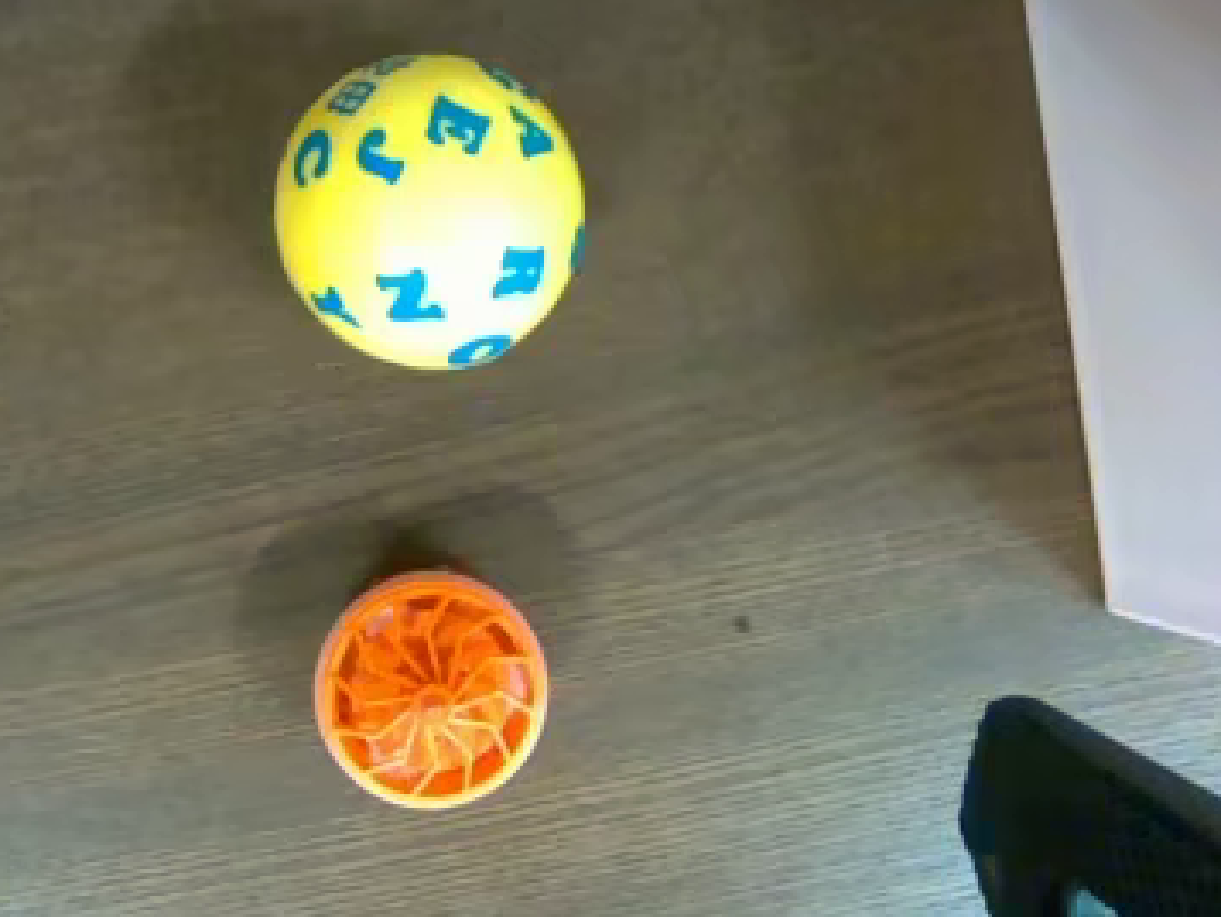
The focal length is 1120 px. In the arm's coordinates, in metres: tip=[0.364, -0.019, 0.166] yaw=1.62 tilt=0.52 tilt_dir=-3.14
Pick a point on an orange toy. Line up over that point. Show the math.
Orange toy: at (429, 689)
Spot straight below the gripper: (431, 567)
Error right in the picture ≈ 0.000 m
Error up in the picture ≈ -0.025 m
Picture right, in the arm's axes = (cos(yaw), sin(yaw)) = (cos(1.62), sin(1.62)) = (-0.049, 0.999)
Picture up, in the arm's axes = (-sin(yaw), cos(yaw)) = (-0.999, -0.049)
Move = error right × picture right + error up × picture up = 0.000 × (-0.049, 0.999) + (-0.025) × (-0.999, -0.049) = (0.025, 0.001) m
New position = tip + move = (0.364, -0.019) + (0.025, 0.001) = (0.389, -0.018) m
Length of the move = √(0.025² + 0.001²) = 0.025 m
Lined up to begin with (within 0.02 m)? 0.025 ≥ 0.02, so no
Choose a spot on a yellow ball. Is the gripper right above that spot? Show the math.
Yellow ball: at (429, 193)
Spot straight below the gripper: (431, 567)
Error right in the picture ≈ -0.001 m
Error up in the picture ≈ 0.075 m
Picture right, in the arm's axes = (cos(yaw), sin(yaw)) = (cos(1.62), sin(1.62)) = (-0.049, 0.999)
Picture up, in the arm's axes = (-sin(yaw), cos(yaw)) = (-0.999, -0.049)
Move = error right × picture right + error up × picture up = -0.001 × (-0.049, 0.999) + 0.075 × (-0.999, -0.049) = (-0.075, -0.005) m
New position = tip + move = (0.364, -0.019) + (-0.075, -0.005) = (0.289, -0.024) m
Length of the move = √((-0.075)² + (-0.005)²) = 0.075 m
Lined up (within 0.02 m)? 0.075 ≥ 0.02, so no
